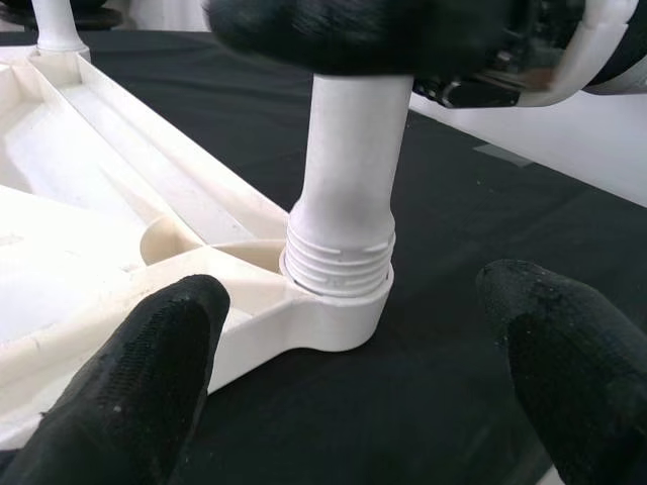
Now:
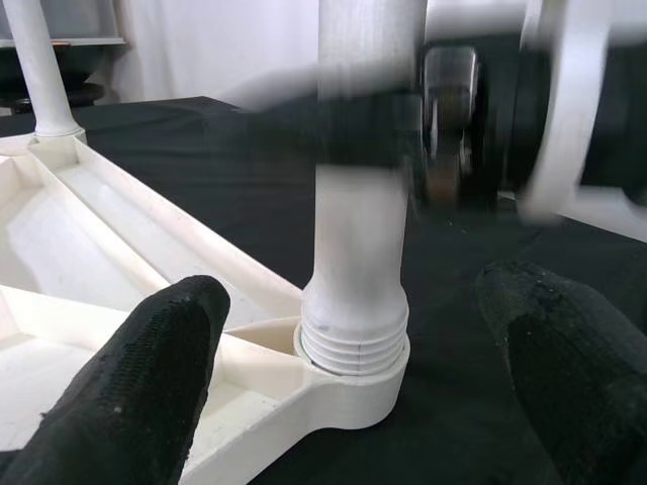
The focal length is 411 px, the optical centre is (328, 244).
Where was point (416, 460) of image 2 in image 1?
[390, 387]
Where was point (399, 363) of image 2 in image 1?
[382, 289]
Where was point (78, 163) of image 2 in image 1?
[81, 82]
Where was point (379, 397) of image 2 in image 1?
[360, 321]
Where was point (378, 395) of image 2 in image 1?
[359, 318]
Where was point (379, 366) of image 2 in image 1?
[361, 289]
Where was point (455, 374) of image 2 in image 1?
[442, 313]
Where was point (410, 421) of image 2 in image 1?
[390, 352]
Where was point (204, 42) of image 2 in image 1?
out of view
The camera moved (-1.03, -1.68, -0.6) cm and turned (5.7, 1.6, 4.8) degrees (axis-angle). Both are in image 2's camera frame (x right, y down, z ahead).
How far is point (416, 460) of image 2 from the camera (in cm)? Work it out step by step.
In image 1: (390, 387)
Lens distortion: small
Without the rotation = (390, 387) rotated by (-5.7, -1.6, -4.8) degrees = (394, 428)
Shift in y = 428 − 460 = -32 px
Pixels from centre = 428 − 244 = 184 px
Depth = (focal length × move down − pixels from centre × move ahead) / shift = (411 × (-1.68) − 184 × (-0.6)) / (-32) = (-690.48 − (-110.4)) / (-32) = -580.08 / (-32) = 18.1 cm
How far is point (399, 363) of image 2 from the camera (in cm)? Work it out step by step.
In image 1: (382, 289)
Lens distortion: small
Without the rotation = (382, 289) rotated by (-5.7, -1.6, -4.8) degrees = (376, 326)
Shift in y = 326 − 363 = -37 px
Pixels from centre = 326 − 244 = 82 px
Depth = (focal length × move down − pixels from centre × move ahead) / shift = (411 × (-1.68) − 82 × (-0.6)) / (-37) = (-690.48 − (-49.2)) / (-37) = -641.28 / (-37) = 17.3 cm
